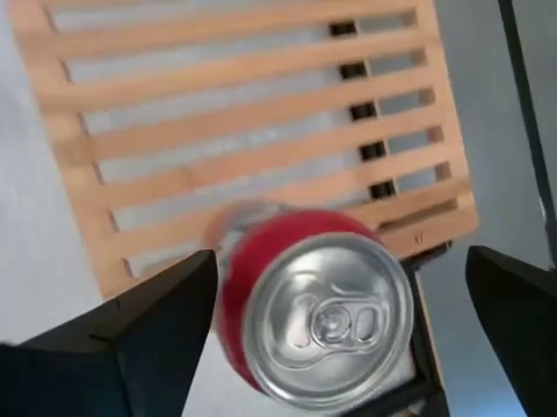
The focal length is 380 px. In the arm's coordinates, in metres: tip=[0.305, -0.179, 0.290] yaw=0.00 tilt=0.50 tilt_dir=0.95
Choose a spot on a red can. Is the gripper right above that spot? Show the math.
Red can: at (315, 305)
Where the gripper would land: (336, 271)
Gap right in the picture ≈ -0.007 m
Gap up in the picture ≈ -0.010 m
Picture right, in the arm's axes = (cos(yaw), sin(yaw)) = (cos(0.00), sin(0.00)) = (1.000, 0.000)
Picture up, in the arm's axes = (-sin(yaw), cos(yaw)) = (0.000, 1.000)
Move = gap right × picture right + gap up × picture up = -0.007 × (1.000, 0.000) + (-0.010) × (0.000, 1.000) = (-0.007, -0.010) m
New position = tip + move = (0.305, -0.179) + (-0.007, -0.010) = (0.298, -0.189) m
Length of the move = √((-0.007)² + (-0.010)²) = 0.012 m
Lined up (within 0.02 m)? 0.012 < 0.02, so yes
